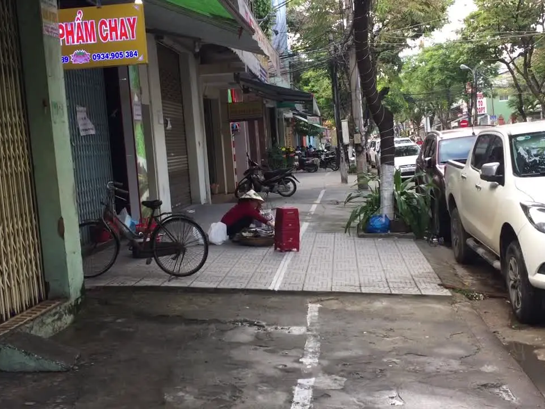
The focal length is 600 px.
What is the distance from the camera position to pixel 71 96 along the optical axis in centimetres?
818

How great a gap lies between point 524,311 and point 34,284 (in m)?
4.32

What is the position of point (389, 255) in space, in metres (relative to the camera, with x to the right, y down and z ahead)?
(1.63, 0.72, 8.46)

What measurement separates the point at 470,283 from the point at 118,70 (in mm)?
6099

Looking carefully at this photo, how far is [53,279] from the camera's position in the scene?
17.7ft

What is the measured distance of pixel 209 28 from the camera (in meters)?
9.13

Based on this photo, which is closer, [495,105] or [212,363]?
[212,363]

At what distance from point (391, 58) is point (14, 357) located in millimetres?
27393

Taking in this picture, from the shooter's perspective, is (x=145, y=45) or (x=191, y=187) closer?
(x=145, y=45)

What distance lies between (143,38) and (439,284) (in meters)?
4.36

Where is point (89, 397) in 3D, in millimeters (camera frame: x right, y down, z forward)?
(-1190, 1253, 3863)

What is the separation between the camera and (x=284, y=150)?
25684 mm

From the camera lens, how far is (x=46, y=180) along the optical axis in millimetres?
5295

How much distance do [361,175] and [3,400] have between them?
8.04m

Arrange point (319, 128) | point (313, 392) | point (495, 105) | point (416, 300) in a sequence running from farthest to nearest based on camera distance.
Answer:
point (495, 105)
point (319, 128)
point (416, 300)
point (313, 392)

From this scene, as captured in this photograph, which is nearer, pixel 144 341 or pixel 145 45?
pixel 144 341

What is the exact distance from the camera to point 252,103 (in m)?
16.7

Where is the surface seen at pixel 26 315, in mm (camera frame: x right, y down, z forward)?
(-2021, 914, 4877)

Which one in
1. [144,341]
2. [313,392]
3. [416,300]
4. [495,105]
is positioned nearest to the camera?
[313,392]

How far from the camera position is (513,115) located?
48.2 meters

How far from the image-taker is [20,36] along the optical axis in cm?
524

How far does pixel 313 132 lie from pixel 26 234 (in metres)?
39.7

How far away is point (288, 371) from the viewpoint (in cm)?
435
